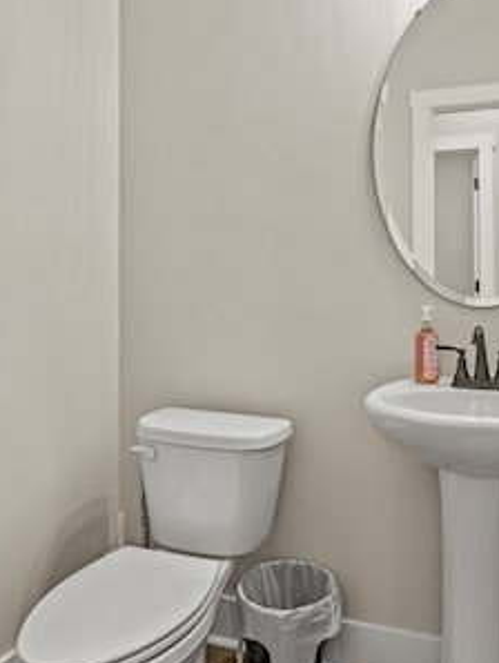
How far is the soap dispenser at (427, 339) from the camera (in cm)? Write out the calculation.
Opposite edges: (427, 305), (427, 384)
Actual size ≈ 20.7 cm
Apparent size = 384 - 305 = 79 px
Focal length ≈ 660 px
Depth = focal length * actual size / apparent size = 660 * 20.7 / 79 = 172.9 cm
